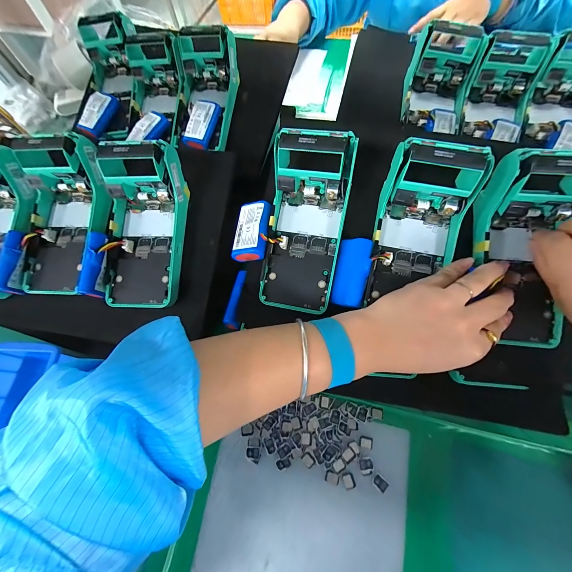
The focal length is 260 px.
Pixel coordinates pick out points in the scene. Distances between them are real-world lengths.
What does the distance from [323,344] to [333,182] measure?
0.158 meters

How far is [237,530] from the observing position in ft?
0.844

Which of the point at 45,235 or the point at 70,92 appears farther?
the point at 70,92

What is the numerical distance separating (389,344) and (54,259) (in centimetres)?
38.4

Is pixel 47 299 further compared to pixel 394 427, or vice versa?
pixel 47 299

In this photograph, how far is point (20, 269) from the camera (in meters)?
0.291

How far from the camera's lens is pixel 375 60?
397 mm

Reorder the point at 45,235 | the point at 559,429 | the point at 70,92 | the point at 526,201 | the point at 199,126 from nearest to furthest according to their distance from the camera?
the point at 526,201
the point at 559,429
the point at 45,235
the point at 199,126
the point at 70,92

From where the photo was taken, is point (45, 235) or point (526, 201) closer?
point (526, 201)

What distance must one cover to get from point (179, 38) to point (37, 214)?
30.8cm

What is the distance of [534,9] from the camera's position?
49.2cm

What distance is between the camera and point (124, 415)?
14.1cm

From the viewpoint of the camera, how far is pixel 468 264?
24.1 centimetres

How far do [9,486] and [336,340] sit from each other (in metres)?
0.198

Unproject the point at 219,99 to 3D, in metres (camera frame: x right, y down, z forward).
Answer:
(-0.108, -0.301, 0.422)

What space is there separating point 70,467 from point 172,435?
48 millimetres

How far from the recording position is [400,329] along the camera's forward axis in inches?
8.17

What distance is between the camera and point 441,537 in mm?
251

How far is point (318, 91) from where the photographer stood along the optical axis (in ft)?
1.871

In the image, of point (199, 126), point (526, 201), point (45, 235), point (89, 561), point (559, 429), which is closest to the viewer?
point (89, 561)

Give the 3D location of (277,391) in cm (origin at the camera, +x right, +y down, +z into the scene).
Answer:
(-0.7, 8.0, 19.9)

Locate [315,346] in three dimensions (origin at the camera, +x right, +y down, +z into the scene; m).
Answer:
(0.023, 0.046, 0.202)

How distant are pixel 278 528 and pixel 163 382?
0.731 ft
